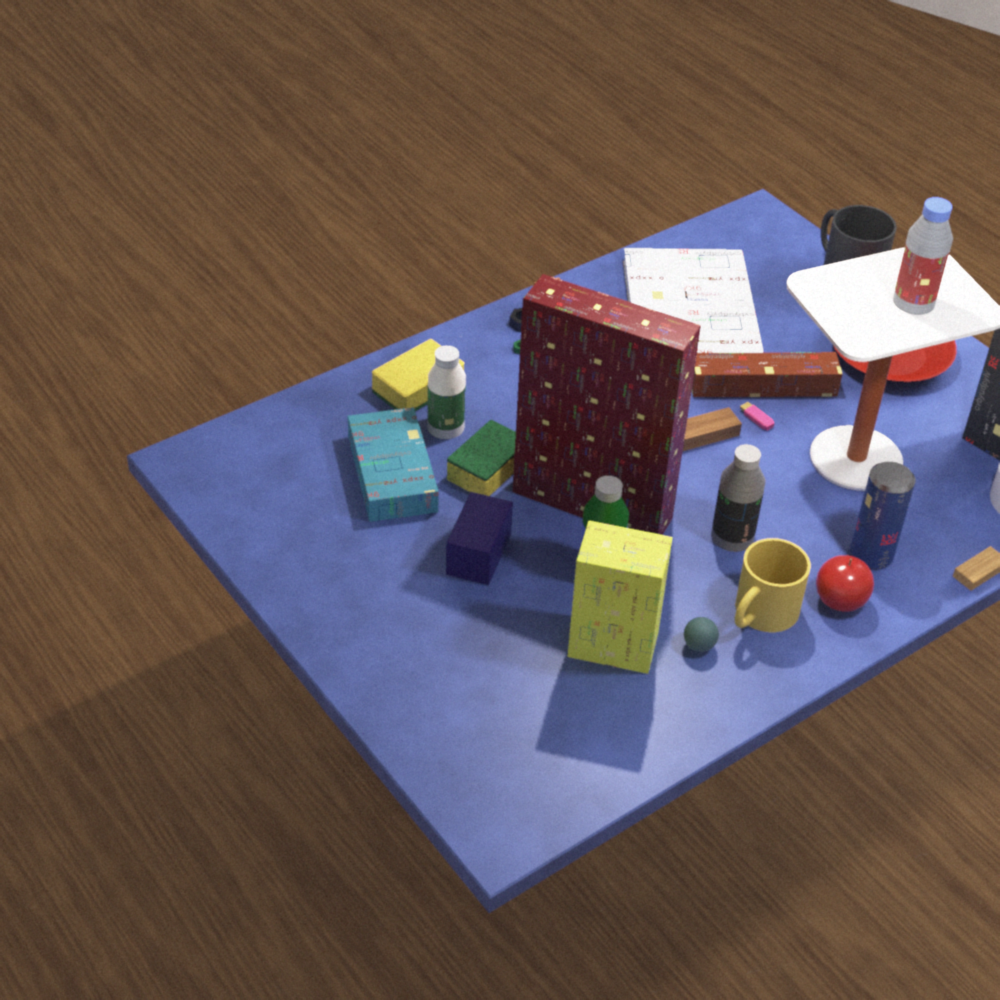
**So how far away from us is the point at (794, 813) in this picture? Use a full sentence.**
The distance from the camera to the point at (794, 813) is 2.54 m.

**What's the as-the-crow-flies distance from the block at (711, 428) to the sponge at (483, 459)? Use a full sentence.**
distance from the block at (711, 428) to the sponge at (483, 459) is roughly 0.31 m

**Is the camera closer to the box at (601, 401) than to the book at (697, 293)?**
Yes.

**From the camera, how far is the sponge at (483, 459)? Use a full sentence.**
From the lens, the sponge at (483, 459) is about 2.10 m away.

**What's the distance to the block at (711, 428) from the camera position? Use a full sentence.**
Looking through the camera, the block at (711, 428) is about 2.18 m away.

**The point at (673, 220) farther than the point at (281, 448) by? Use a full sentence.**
Depth-wise, the point at (673, 220) exceeds the point at (281, 448) by 1.48 m.

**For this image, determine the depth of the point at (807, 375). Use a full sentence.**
From the viewpoint of this photo, the point at (807, 375) is 2.23 m away.

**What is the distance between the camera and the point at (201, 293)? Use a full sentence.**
Along the camera's viewing axis, the point at (201, 293) is 3.40 m out.

